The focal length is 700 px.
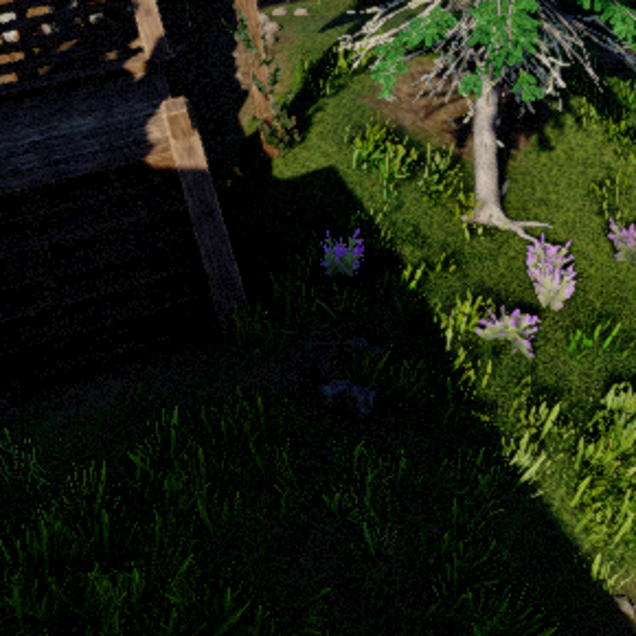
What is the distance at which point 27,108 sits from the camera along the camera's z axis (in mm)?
10305

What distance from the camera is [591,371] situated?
7.90 metres

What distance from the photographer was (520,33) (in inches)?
258

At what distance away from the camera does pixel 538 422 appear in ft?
22.8

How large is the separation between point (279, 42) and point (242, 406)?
30.3 ft

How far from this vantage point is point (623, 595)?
6.23 meters

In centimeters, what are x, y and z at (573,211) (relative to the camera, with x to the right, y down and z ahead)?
(375, -161, 1011)

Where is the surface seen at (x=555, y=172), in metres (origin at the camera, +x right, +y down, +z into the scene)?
(3.75, -2.35, 10.79)

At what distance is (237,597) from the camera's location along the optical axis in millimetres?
5527

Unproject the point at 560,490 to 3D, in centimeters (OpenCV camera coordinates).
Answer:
(225, 154, 673)

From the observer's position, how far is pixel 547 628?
19.7 feet

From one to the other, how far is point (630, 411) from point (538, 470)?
123cm

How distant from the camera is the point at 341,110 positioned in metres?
11.4

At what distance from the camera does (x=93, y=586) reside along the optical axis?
215 inches
